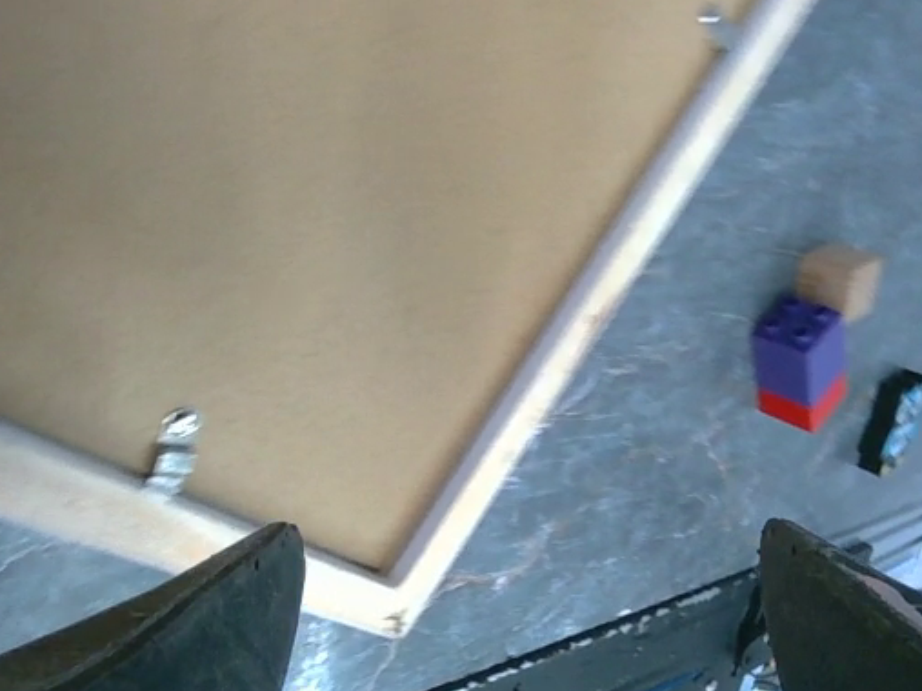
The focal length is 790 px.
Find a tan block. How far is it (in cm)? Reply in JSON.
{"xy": [839, 268], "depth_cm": 37.2}
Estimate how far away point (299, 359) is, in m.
0.206
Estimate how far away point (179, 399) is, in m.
0.187
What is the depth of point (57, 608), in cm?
18.5
